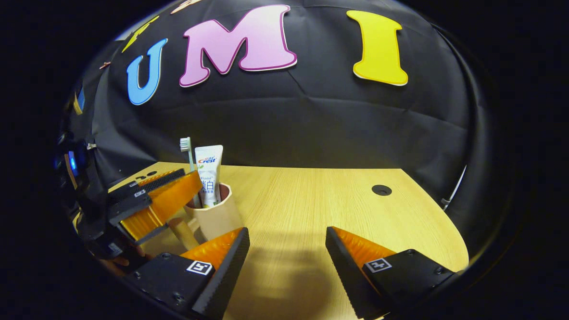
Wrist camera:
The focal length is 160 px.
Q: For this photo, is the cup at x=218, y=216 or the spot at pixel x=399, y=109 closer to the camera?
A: The cup at x=218, y=216 sits closer.
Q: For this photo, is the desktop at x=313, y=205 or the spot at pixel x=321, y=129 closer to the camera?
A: The desktop at x=313, y=205 sits closer.
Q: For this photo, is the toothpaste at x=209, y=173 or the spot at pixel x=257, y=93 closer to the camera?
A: The toothpaste at x=209, y=173 sits closer.
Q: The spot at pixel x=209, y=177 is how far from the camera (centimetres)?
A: 20.9 centimetres, roughly.
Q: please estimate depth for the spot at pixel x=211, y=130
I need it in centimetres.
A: About 45.5 centimetres from the camera.
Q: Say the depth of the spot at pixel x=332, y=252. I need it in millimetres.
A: Around 110 millimetres.
